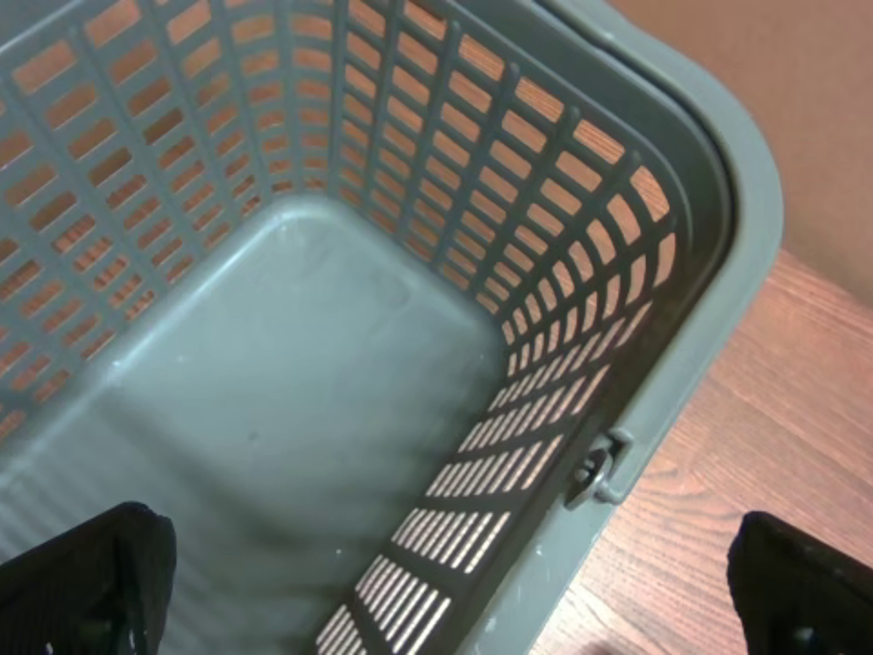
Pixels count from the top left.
finger-to-grey basket seen at (317,257) gap:
39.2 centimetres
